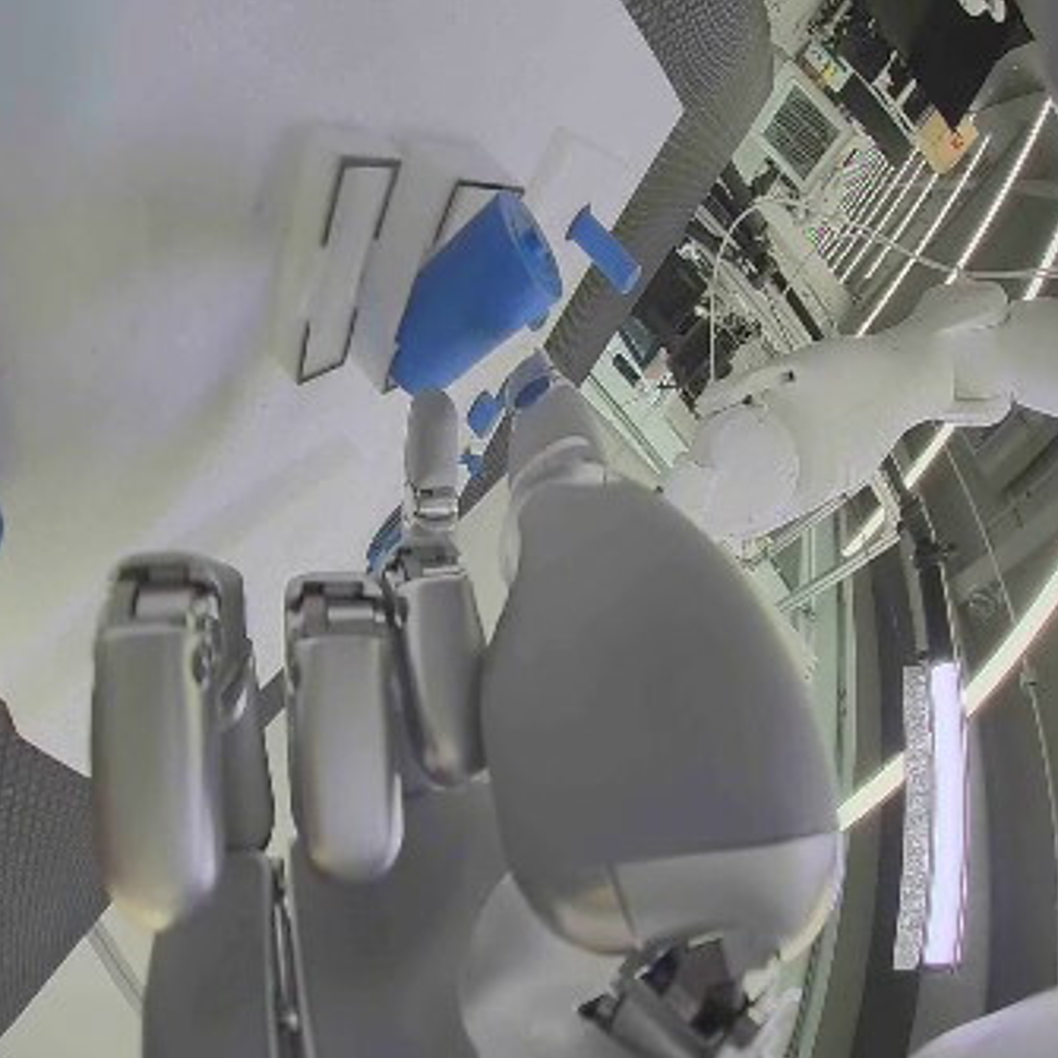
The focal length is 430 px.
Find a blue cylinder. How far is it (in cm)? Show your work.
Position in the image: (497, 279)
Edges: (430, 261), (504, 339)
Span in pixels = √((504 - 430)² + (339 - 261)²) = 108 px
True span ≈ 3.0 cm
Distance from the camera = focal length · true span / span in pixels = 430 · 3.0 / 108 = 11.9 cm
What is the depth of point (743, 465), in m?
0.299
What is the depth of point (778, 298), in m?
0.664
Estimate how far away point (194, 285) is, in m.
0.074
